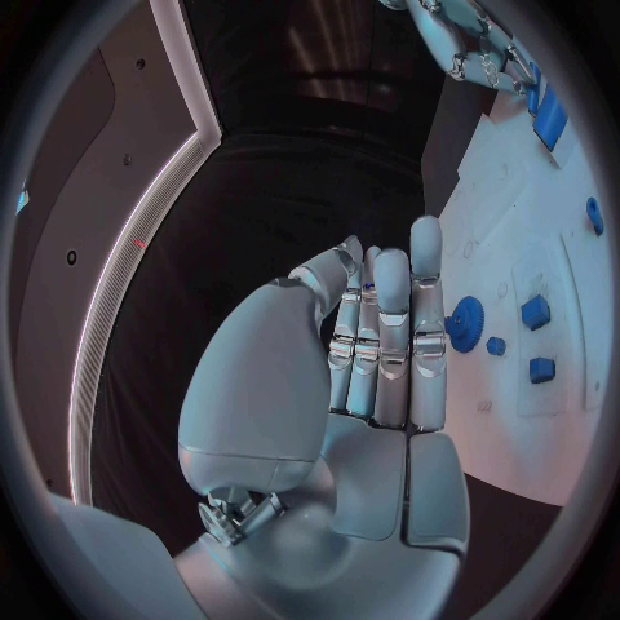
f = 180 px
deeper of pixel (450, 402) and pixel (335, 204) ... pixel (335, 204)
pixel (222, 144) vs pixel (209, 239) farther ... pixel (222, 144)
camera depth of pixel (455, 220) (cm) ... 25
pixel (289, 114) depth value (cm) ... 100
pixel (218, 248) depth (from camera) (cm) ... 87
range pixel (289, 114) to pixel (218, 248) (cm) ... 99
